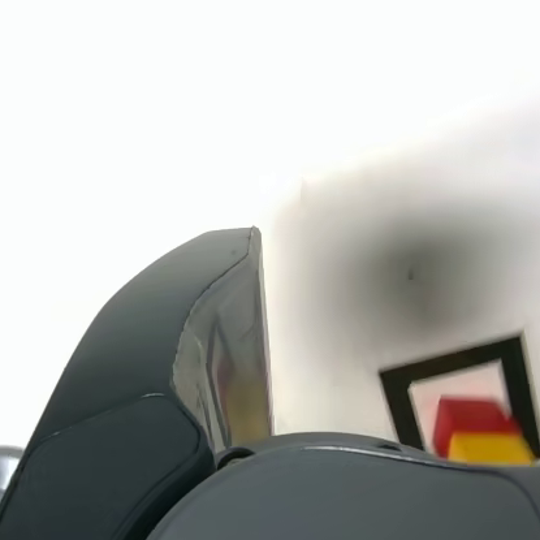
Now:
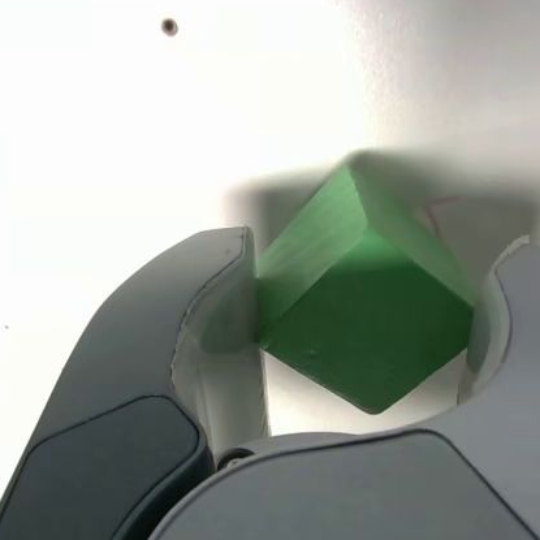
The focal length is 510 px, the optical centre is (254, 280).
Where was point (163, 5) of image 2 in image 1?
out of view
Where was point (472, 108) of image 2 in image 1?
out of view
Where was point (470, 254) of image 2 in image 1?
out of view
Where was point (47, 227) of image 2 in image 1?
out of view
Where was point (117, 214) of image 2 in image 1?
out of view
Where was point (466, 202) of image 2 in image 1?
out of view
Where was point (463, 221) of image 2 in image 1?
out of view
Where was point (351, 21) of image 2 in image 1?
out of view
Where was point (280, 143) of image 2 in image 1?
out of view
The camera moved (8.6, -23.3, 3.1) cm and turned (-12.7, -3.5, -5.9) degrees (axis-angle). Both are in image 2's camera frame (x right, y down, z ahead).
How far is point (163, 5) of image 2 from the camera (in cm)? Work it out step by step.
In image 1: out of view, so can't triangulate
Estimated depth ~ 13.5 cm
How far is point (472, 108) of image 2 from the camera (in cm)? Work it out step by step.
In image 1: out of view, so can't triangulate
Estimated depth ~ 13.5 cm
